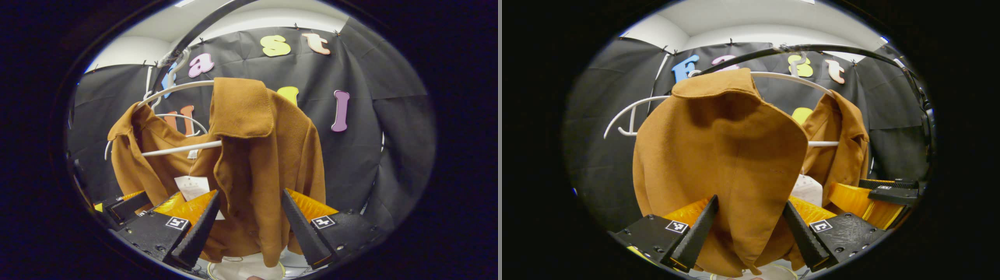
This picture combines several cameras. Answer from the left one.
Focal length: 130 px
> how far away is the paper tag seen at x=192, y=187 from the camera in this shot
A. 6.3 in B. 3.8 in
A. 6.3 in
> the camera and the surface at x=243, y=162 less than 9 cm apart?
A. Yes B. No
B. No
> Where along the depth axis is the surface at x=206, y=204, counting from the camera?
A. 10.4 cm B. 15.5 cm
A. 10.4 cm
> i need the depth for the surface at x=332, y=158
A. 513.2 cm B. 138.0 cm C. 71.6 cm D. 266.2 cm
C. 71.6 cm
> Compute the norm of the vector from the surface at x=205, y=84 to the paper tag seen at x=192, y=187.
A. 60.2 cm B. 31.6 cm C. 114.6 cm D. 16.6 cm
D. 16.6 cm
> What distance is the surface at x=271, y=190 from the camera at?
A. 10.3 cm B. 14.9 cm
B. 14.9 cm
